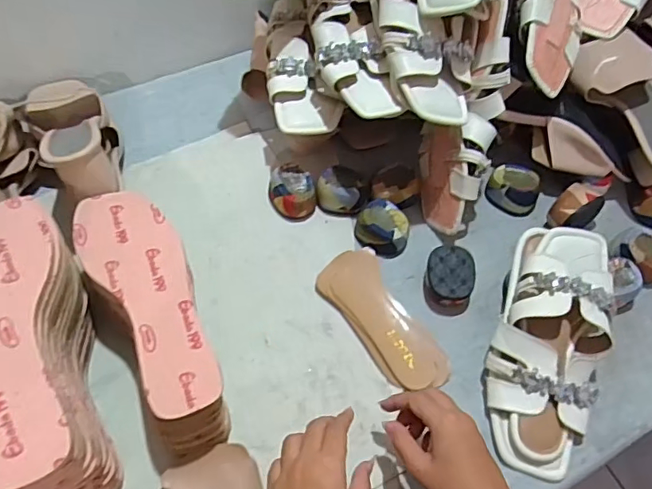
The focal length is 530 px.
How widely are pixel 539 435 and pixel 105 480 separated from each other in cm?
38.3

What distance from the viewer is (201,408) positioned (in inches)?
16.65

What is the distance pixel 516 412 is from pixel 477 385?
0.055 metres

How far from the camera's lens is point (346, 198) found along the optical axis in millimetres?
610

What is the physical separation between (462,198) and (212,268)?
286 mm

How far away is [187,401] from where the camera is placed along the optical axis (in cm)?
42.3

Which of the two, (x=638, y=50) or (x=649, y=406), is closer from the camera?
(x=649, y=406)

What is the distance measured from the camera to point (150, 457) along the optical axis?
1.597 ft

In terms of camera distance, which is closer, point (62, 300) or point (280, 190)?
point (62, 300)

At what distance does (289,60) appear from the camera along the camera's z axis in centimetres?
57.8

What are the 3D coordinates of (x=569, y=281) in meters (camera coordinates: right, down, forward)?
(0.236, 0.036, 0.504)

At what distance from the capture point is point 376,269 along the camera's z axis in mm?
585

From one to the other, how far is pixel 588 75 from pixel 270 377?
49.0 cm

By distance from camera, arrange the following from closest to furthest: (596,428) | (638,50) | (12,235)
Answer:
1. (12,235)
2. (596,428)
3. (638,50)

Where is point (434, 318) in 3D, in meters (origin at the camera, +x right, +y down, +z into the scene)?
(0.117, 0.079, 0.564)

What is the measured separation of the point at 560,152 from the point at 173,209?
458mm

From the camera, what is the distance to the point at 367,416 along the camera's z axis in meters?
0.505

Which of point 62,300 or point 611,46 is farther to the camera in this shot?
point 611,46

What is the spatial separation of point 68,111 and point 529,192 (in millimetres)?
557

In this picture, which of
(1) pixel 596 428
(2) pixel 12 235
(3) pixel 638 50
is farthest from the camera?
(3) pixel 638 50

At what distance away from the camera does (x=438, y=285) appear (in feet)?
1.814

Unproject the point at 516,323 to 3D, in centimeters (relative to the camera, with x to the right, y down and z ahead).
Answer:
(18.7, 7.8, 51.2)

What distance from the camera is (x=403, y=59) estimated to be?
1.698 feet
